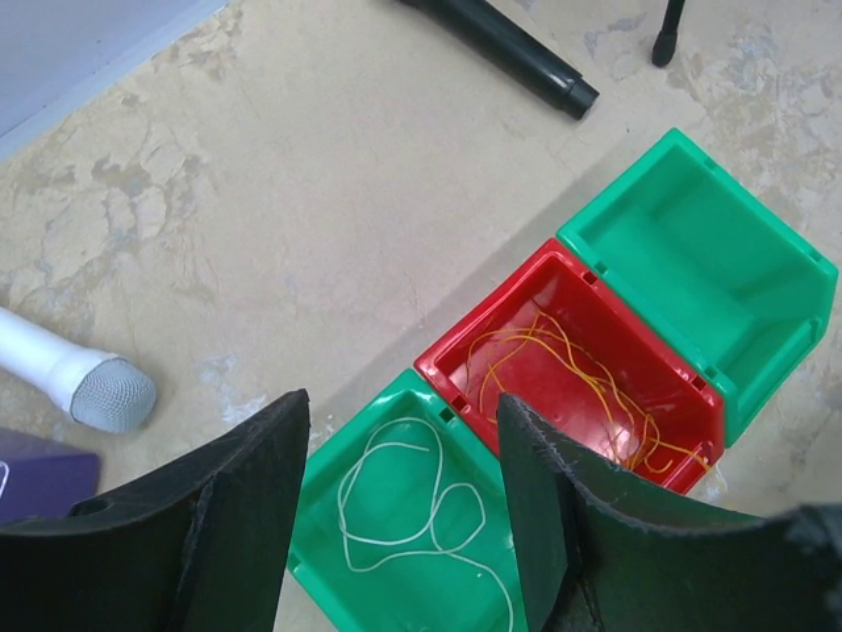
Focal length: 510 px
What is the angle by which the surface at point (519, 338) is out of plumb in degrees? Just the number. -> 86
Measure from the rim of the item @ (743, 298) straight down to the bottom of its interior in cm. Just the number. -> 8
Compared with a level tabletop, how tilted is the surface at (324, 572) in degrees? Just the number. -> 88
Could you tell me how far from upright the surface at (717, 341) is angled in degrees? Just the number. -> 89
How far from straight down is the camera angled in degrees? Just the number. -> 15
